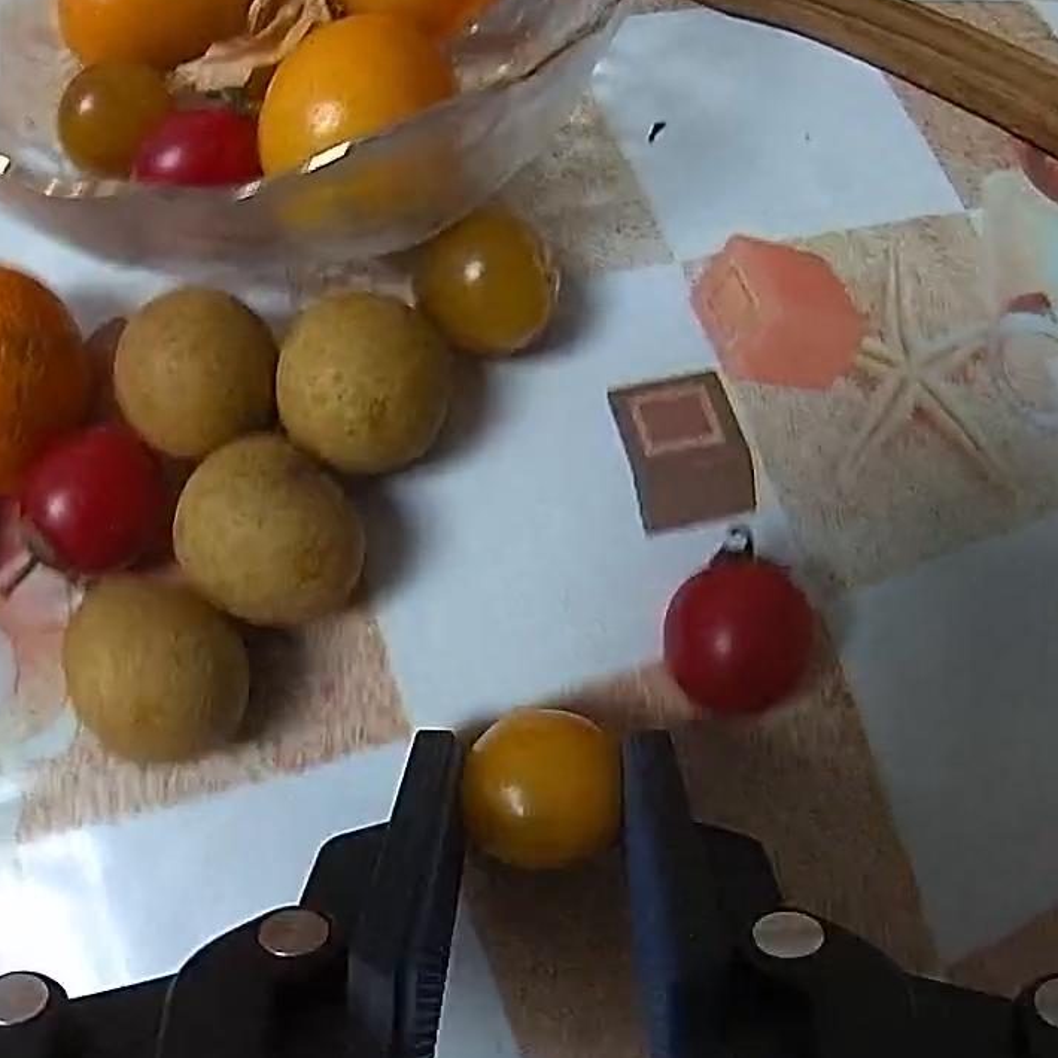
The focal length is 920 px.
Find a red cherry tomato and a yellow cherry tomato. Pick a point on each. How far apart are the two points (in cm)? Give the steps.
Red cherry tomato: pixel (738, 644), depth: about 12.0 cm
Yellow cherry tomato: pixel (538, 784), depth: about 11.0 cm
Offset in the image plane: about 3.1 cm
Depth offset = 12.0 - 11.0 = 1.0 cm
Distance = sqrt(offset in the image plane^2 + depth offset^2) = sqrt(3.1^2 + 1.0^2) = 3.3 cm
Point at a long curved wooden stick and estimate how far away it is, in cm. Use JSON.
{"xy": [920, 45], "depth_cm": 17.0}
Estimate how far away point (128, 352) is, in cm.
12.2
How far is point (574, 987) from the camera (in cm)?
12.1
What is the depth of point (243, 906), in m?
0.121
